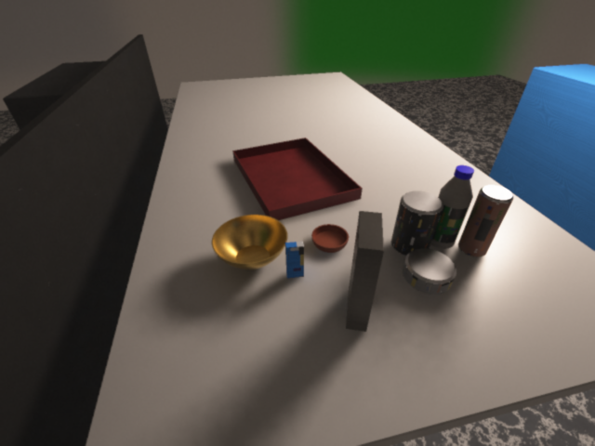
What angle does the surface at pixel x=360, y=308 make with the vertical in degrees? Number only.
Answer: 0
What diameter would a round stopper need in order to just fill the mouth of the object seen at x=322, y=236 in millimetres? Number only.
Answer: 69
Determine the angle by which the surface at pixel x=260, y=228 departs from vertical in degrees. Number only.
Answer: 35
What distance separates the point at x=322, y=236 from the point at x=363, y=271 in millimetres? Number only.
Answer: 254
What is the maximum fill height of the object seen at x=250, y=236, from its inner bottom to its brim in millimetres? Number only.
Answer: 50
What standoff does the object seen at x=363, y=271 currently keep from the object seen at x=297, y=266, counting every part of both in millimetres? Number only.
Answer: 83
